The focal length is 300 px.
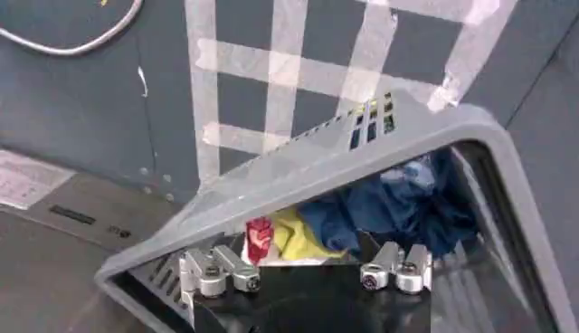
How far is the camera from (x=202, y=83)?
12.68 inches

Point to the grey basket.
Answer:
[361, 145]

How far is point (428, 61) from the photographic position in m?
0.28

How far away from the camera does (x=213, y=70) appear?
0.31 metres

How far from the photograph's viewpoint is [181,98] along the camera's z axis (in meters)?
0.34

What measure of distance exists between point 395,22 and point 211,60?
18.1cm

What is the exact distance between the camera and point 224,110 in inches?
13.20

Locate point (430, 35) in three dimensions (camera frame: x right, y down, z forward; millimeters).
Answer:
(126, -116, 263)

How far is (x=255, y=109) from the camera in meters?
0.33

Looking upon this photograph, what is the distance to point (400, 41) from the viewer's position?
0.884 feet

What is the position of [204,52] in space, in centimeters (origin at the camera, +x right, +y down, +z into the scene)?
(-8.4, -11.6, 30.3)

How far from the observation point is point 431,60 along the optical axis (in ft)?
0.90
